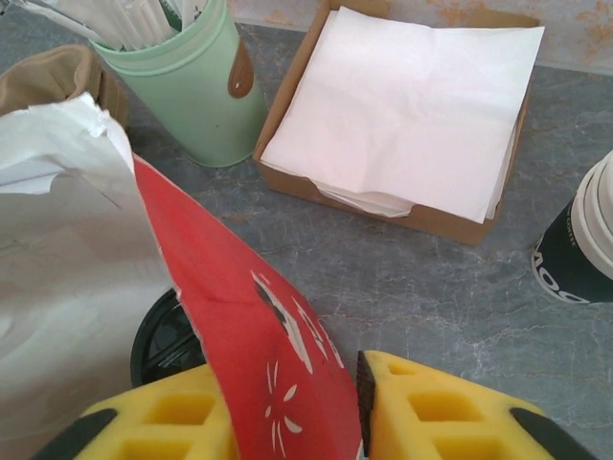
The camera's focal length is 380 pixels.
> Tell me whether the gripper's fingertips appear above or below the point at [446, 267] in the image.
below
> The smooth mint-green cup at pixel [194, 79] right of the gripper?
no
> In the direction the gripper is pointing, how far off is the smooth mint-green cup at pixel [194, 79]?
9.7 in
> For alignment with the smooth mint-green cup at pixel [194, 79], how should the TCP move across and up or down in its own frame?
left 3.6 in, then up 1.9 in
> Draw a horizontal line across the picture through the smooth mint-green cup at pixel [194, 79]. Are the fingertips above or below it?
below
